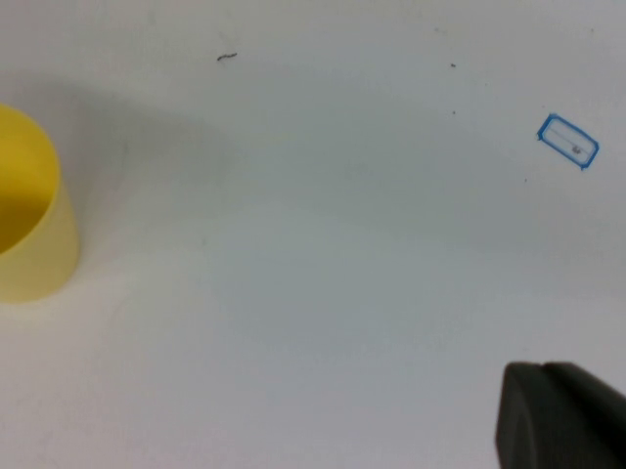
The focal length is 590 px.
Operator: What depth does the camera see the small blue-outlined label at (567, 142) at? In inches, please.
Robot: about 15.4 in
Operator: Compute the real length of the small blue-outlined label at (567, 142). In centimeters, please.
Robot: about 4.0 cm
